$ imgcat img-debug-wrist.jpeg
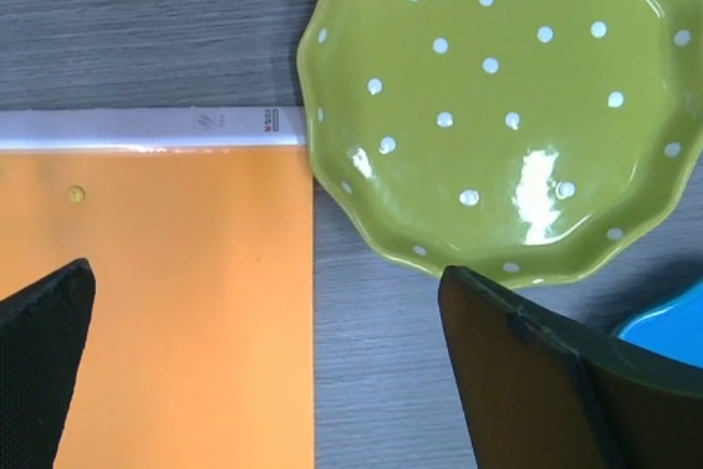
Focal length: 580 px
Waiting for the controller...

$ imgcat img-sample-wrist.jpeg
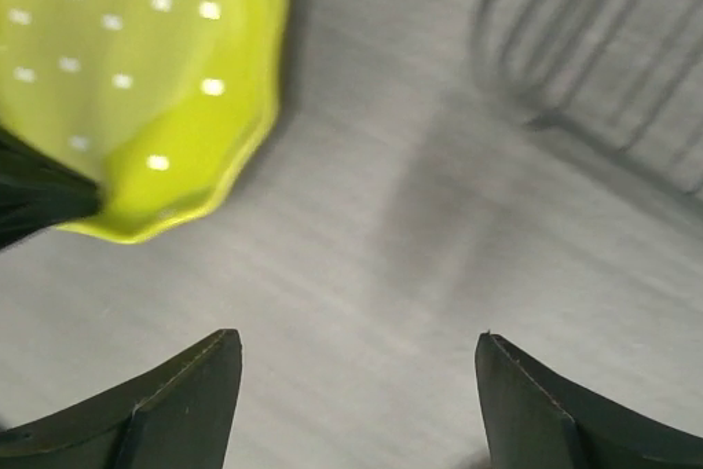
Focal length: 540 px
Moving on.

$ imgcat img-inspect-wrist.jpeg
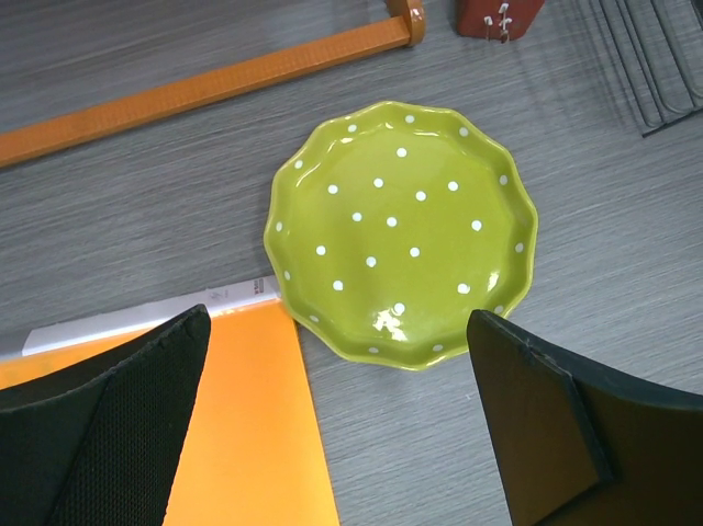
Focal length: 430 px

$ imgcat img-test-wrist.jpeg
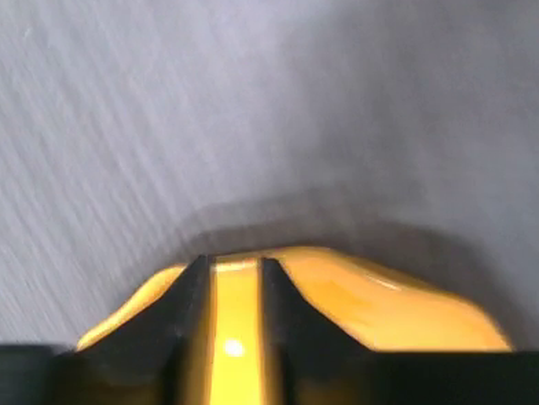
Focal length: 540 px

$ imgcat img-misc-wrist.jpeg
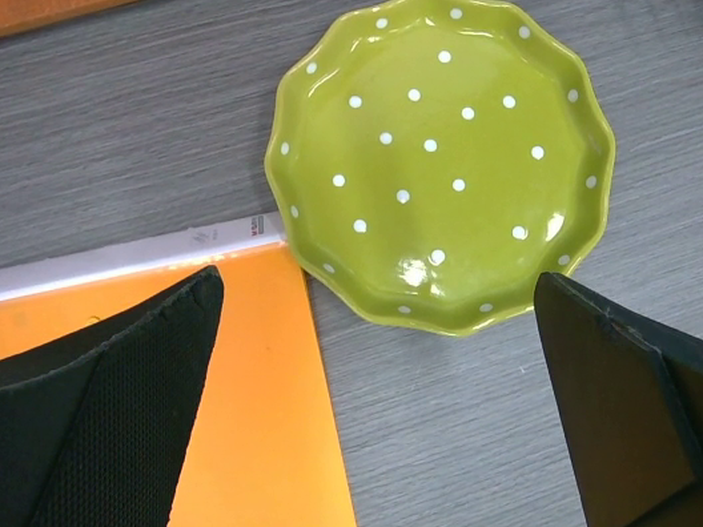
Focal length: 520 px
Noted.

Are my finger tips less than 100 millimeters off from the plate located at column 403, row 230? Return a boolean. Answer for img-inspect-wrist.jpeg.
False

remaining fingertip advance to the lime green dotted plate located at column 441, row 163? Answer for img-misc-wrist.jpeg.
138 millimeters

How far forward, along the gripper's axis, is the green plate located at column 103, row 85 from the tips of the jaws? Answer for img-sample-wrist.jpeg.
171 millimeters

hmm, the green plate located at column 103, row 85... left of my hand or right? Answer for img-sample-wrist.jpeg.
Left

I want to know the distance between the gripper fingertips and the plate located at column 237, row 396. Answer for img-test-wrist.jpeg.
94 millimeters

